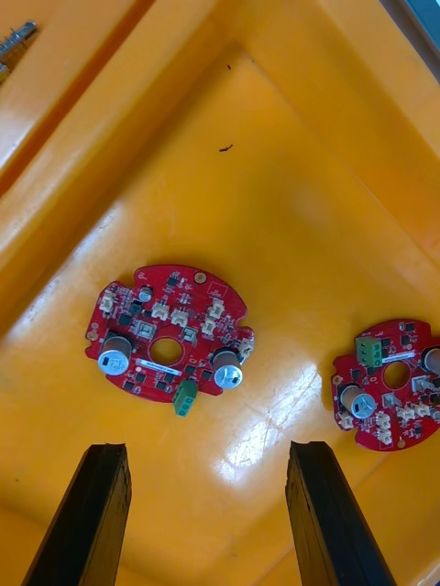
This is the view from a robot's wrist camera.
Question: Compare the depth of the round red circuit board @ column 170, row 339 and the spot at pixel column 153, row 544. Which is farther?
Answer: The spot at pixel column 153, row 544.

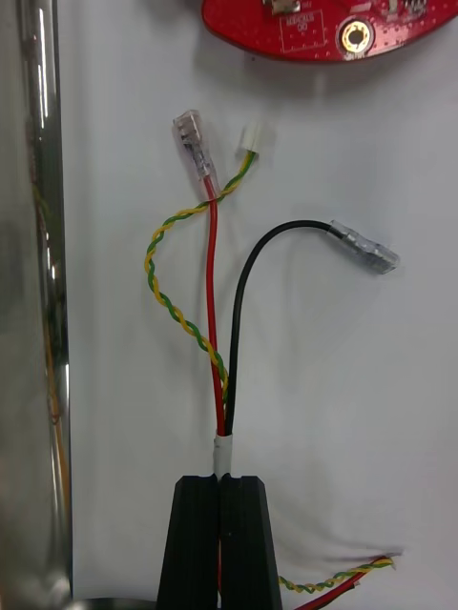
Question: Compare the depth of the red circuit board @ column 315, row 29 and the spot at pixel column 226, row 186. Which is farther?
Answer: The spot at pixel column 226, row 186.

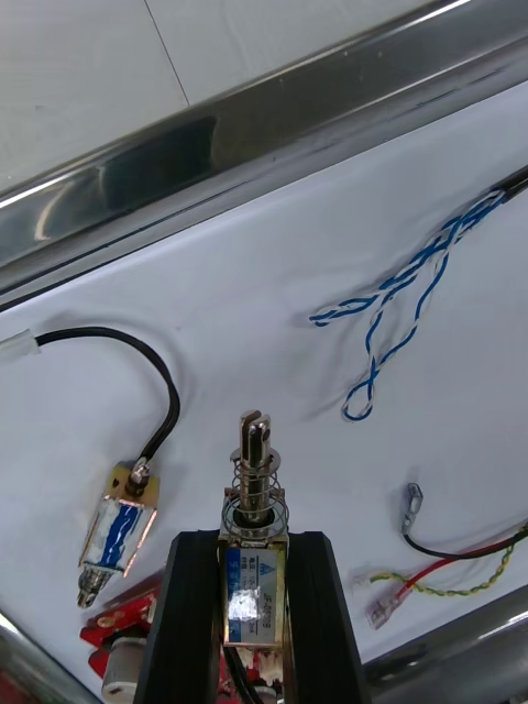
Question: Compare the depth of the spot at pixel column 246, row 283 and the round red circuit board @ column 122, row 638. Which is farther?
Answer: The round red circuit board @ column 122, row 638.

